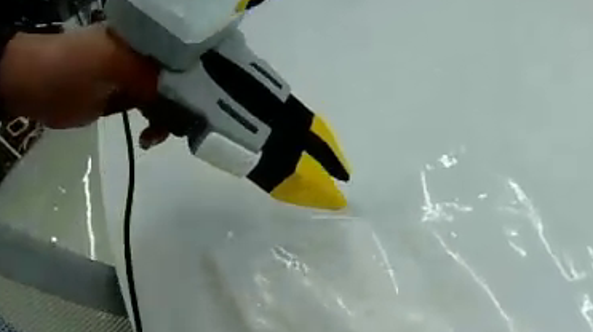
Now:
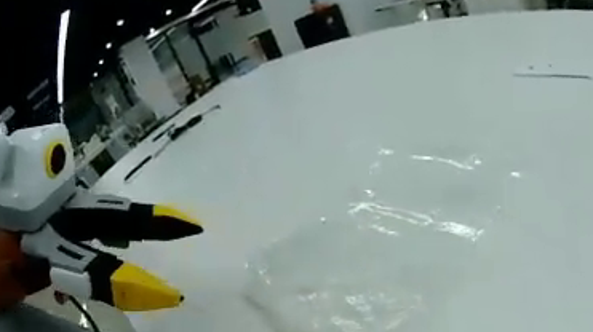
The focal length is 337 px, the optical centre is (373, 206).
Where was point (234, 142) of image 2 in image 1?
[281, 40]
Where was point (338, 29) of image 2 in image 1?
out of view
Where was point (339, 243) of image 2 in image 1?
[392, 227]
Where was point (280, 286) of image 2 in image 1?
[303, 263]
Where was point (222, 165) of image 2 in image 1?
hidden
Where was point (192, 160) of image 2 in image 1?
hidden
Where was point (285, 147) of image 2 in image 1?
[342, 65]
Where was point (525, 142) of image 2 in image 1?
out of view
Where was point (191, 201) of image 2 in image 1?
hidden
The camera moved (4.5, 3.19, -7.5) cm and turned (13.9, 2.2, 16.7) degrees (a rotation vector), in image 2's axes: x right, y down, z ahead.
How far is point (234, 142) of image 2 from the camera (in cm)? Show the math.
Match in image 1: (281, 40)
Lens distortion: too large to triangulate
Estimated depth ~ 63.3 cm
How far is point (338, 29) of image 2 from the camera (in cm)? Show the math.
Match in image 1: out of view, so can't triangulate
Estimated depth ~ 225.8 cm
